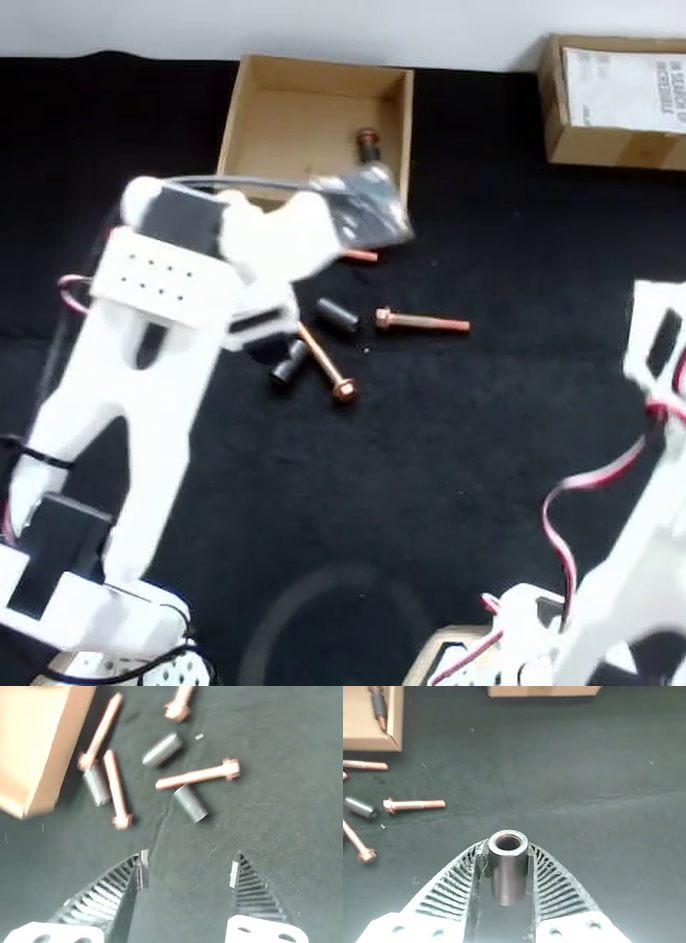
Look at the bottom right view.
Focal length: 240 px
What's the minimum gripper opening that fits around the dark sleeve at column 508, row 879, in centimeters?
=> 2.1 cm.
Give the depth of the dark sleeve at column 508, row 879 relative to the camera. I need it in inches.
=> 5.1 in.
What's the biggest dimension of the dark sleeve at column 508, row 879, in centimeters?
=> 4.4 cm.
